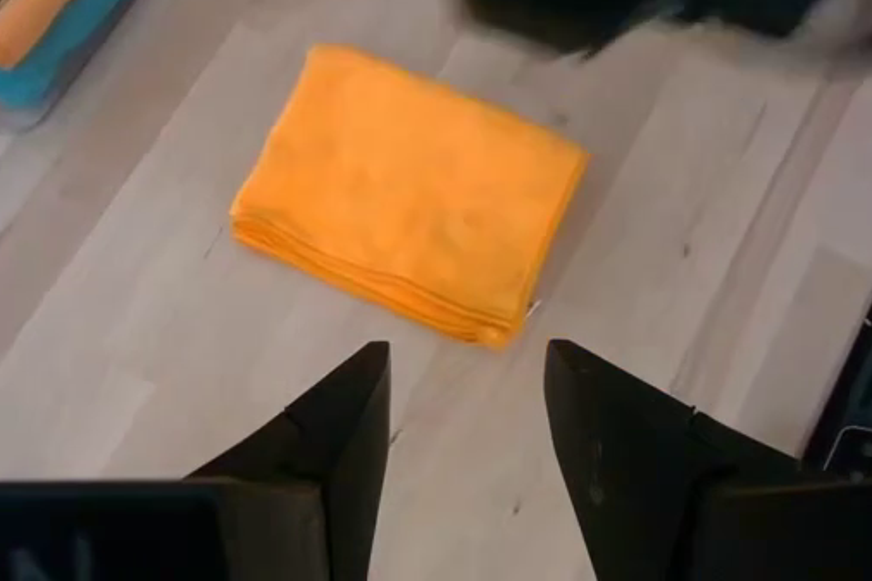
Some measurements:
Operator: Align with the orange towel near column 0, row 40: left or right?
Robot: It's left for the orange towel near column 0, row 40.
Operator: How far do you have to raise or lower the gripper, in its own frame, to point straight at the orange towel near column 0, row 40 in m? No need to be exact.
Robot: You need 0.07 m up.
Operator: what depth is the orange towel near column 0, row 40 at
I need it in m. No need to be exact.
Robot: It's about 0.32 m away.
